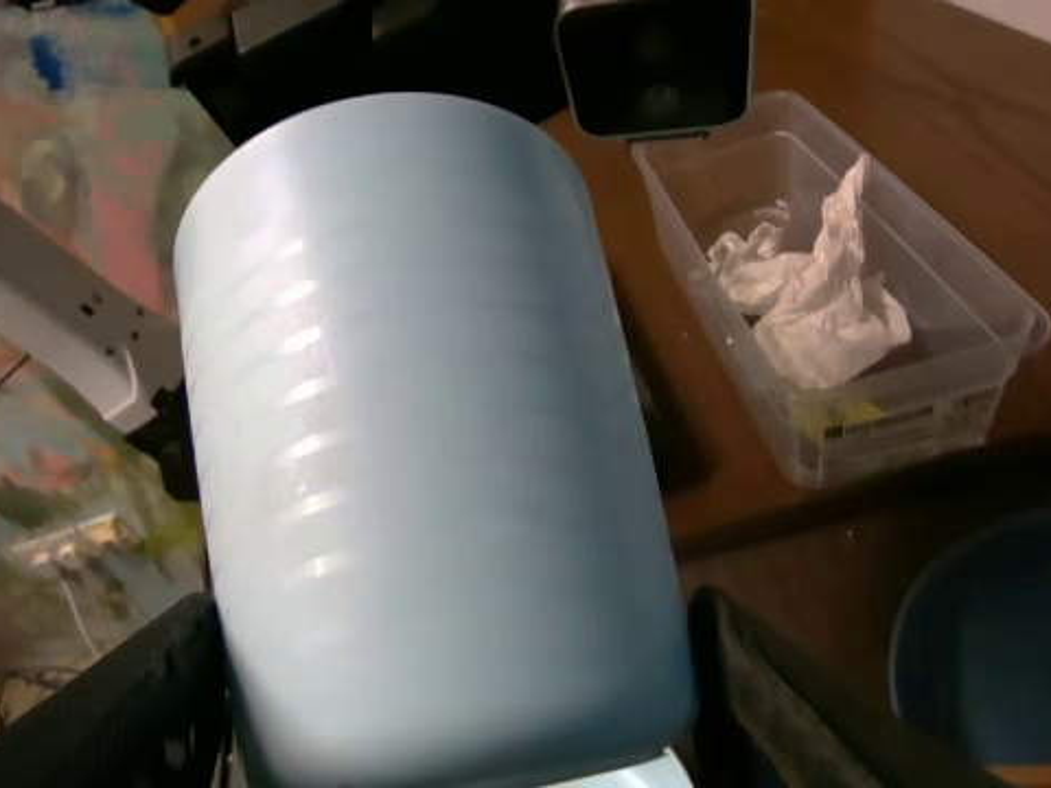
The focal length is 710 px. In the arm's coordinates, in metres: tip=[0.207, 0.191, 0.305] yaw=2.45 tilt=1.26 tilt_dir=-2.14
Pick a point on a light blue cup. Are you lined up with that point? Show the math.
Light blue cup: pixel (434, 524)
Where the gripper would land if it went straight down: (434, 651)
Gap right in the image ≈ 0.010 m
Gap up in the image ≈ 0.000 m
Image right, in the arm's axes = (cos(yaw), sin(yaw)) = (cos(2.45), sin(2.45)) = (-0.770, 0.638)
Image up, in the arm's axes = (-sin(yaw), cos(yaw)) = (-0.638, -0.770)
Move = gap right × image right + gap up × image up = 0.010 × (-0.770, 0.638) + 0.000 × (-0.638, -0.770) = (-0.008, 0.006) m
Target = tip + move = (0.207, 0.191) + (-0.008, 0.006) = (0.199, 0.197) m
Distance to move = √((-0.008)² + 0.006²) = 0.010 m
Lined up (within 0.02 m)? 0.010 < 0.02, so yes
